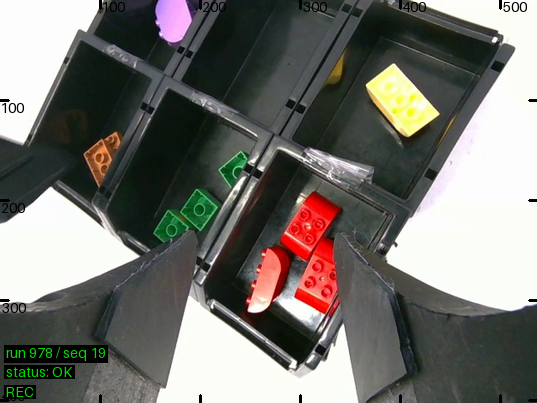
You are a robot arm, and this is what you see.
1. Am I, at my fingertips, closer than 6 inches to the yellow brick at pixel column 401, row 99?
No.
